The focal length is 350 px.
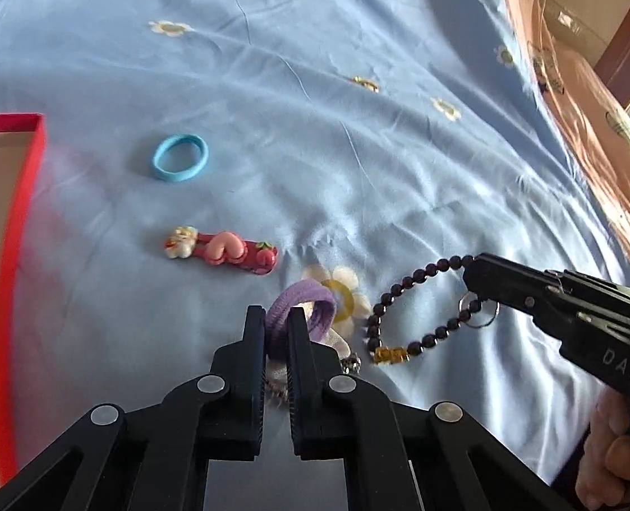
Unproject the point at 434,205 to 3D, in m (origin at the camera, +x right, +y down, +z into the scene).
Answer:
(0.098, -0.039, 0.269)

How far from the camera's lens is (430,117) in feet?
1.035

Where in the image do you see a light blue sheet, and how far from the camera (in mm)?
(290, 46), 327 mm

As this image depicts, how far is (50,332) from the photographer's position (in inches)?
4.84

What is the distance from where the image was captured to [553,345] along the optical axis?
0.225 m

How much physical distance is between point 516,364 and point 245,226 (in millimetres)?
198

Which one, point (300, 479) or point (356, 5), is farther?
point (356, 5)

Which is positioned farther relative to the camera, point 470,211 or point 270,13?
point 270,13

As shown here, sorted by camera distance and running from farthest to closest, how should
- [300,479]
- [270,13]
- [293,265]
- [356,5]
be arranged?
[356,5]
[270,13]
[293,265]
[300,479]

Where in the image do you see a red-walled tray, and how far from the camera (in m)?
[23,209], 0.139 m

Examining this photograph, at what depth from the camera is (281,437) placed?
13.8 centimetres

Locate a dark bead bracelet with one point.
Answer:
(408,315)

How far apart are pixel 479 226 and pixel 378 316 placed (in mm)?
140

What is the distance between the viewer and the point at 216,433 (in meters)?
0.068

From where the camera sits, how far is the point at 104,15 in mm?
245

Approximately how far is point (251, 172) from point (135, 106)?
10.1 cm

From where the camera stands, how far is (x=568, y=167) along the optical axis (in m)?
0.524

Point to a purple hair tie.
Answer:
(309, 310)

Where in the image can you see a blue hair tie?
(179, 157)

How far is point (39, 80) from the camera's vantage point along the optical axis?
0.180 metres

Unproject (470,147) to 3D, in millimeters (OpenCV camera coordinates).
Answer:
(164, -108, 322)

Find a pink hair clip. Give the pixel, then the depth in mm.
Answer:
(222,249), 174 mm

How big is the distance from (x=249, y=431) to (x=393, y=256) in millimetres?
171
